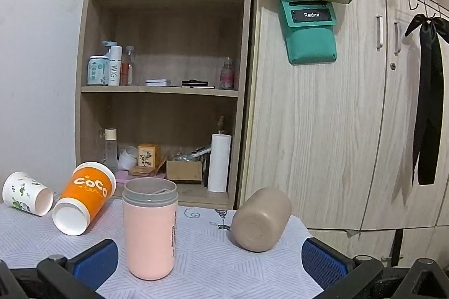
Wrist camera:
Which half of the frame is the better place to drop a tool that must not touch the pink tumbler near (150, 227), right or left? -> right
A curtain drawn sideways across the camera's view hides the orange cup near (85, 197) sooner than the beige cup near (261, 220). Was it drawn from the left or right? -> left
A tray lid slides in from the camera's right side. Which is hidden first: the orange cup near (85, 197) or the beige cup near (261, 220)? -> the beige cup
